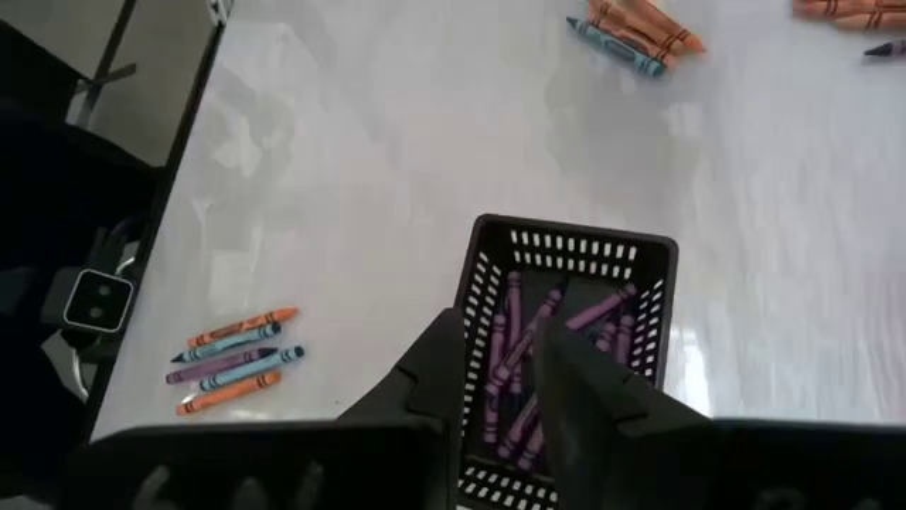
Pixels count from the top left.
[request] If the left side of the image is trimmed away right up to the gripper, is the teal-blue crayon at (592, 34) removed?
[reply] no
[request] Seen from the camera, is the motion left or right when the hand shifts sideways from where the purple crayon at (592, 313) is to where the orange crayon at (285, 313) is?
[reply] left
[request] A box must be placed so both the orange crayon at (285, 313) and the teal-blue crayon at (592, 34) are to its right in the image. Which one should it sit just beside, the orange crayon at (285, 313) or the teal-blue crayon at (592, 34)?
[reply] the orange crayon
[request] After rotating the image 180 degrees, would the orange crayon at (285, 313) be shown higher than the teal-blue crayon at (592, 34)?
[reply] yes
